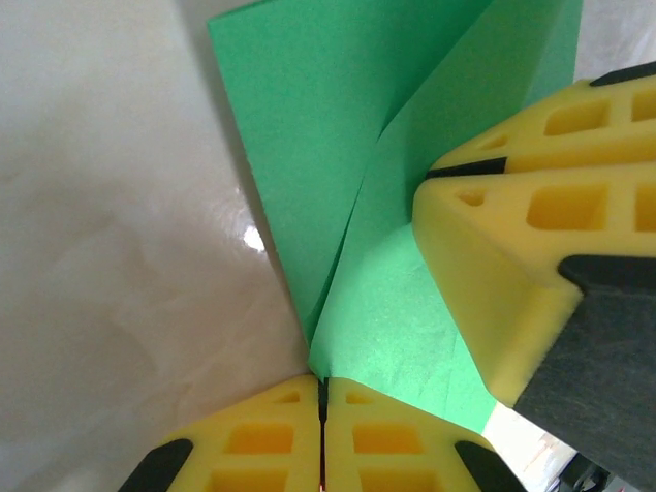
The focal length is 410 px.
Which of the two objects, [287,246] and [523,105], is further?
[523,105]

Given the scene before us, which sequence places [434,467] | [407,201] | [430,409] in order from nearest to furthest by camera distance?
[434,467] → [407,201] → [430,409]

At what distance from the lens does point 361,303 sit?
0.090 metres

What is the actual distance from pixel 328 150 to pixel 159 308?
0.126ft

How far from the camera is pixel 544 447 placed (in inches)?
9.19

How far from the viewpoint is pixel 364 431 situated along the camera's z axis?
70 mm

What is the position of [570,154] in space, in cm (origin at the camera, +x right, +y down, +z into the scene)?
(4.2, -1.6, 7.1)

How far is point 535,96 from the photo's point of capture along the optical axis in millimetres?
98

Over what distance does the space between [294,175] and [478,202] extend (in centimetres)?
3.3

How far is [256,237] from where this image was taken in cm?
7.0

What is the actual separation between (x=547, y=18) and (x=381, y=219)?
0.193 feet

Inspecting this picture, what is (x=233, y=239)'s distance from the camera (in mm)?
68

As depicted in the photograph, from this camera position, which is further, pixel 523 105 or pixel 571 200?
pixel 523 105

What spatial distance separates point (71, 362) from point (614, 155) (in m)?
0.092

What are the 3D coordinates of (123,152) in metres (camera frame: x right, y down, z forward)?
(-0.027, -0.012, 0.053)

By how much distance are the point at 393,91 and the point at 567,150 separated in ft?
0.105

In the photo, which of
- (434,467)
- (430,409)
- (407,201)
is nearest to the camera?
(434,467)

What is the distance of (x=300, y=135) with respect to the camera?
66mm

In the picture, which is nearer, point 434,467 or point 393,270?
point 434,467

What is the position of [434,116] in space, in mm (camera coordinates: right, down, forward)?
(21, -26, 81)

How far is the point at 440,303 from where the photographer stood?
0.357 ft

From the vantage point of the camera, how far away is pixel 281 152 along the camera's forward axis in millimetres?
66
